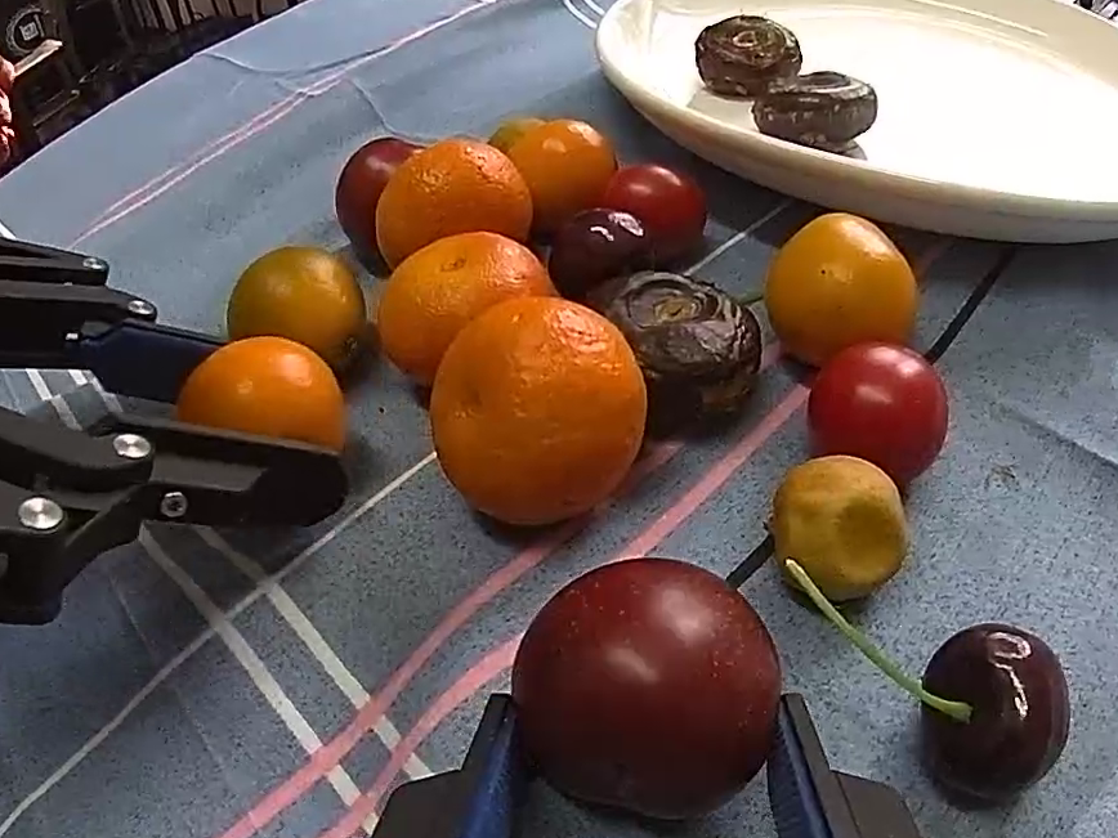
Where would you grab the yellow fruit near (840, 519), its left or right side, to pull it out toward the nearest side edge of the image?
right
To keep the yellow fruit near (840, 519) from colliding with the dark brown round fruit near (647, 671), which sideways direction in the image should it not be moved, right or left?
left
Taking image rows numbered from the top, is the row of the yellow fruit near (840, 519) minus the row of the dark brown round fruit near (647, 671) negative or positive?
negative
